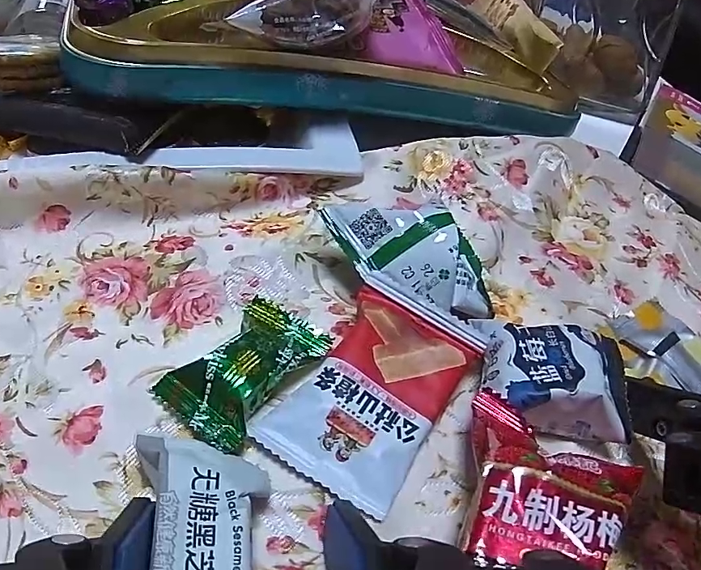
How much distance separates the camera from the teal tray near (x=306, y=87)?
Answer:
27.5 centimetres
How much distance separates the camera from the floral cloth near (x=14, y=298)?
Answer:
20.4 centimetres
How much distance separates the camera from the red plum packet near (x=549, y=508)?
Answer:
14.4 centimetres
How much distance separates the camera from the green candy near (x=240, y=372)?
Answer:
18.2 centimetres
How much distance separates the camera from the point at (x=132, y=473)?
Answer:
16.2 centimetres
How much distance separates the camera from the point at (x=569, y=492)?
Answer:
14.7 centimetres
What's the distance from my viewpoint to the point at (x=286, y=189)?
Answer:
26.4 centimetres
